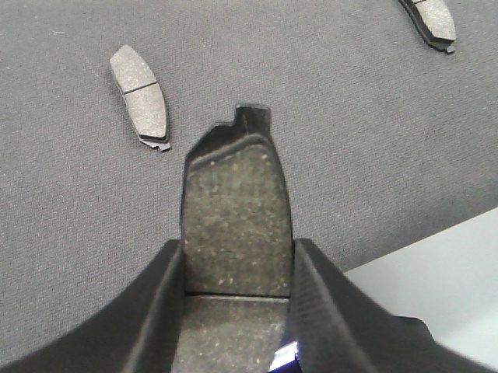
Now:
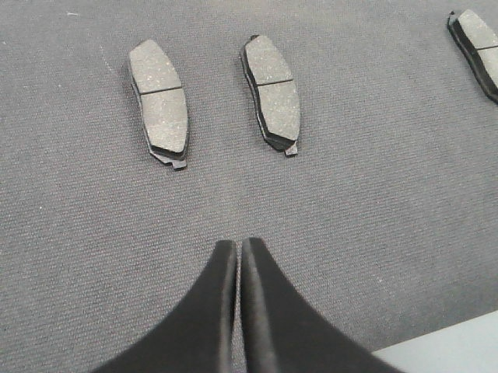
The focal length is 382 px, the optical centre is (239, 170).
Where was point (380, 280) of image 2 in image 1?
[338, 216]
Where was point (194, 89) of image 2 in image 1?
[169, 81]
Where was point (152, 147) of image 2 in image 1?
[140, 136]
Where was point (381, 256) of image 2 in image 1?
[338, 196]
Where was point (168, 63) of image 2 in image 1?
[143, 63]
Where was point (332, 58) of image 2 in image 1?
[285, 33]
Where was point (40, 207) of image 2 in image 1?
[62, 196]
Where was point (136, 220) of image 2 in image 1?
[137, 195]
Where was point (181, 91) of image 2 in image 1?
[157, 85]
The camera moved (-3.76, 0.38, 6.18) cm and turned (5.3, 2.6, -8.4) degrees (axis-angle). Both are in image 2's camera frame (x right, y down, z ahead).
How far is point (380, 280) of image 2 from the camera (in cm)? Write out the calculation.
Same point in image 1: (338, 216)
Lens distortion: small
Without the rotation = (338, 216) rotated by (-5.3, -2.6, 8.4) degrees = (311, 264)
Parallax in x = 311 - 380 = -69 px
Pixels from centre = 311 - 239 = 72 px
Depth = (focal length · move right - pixels from centre · move ahead) / parallax = (382 · (-3.76) - 72 · 6.18) / (-69) = (-1436.32 - 444.96) / (-69) = -1881.28 / (-69) = 27.3 cm
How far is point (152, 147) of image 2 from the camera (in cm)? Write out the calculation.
Same point in image 1: (140, 136)
Lens distortion: small
Without the rotation = (140, 136) rotated by (-5.3, -2.6, 8.4) degrees = (125, 156)
Parallax in x = 125 - 152 = -27 px
Pixels from centre = 125 - 239 = -114 px
Depth = (focal length · move right - pixels from centre · move ahead) / parallax = (382 · (-3.76) - (-114) · 6.18) / (-27) = (-1436.32 - (-704.52)) / (-27) = -731.8 / (-27) = 27.1 cm
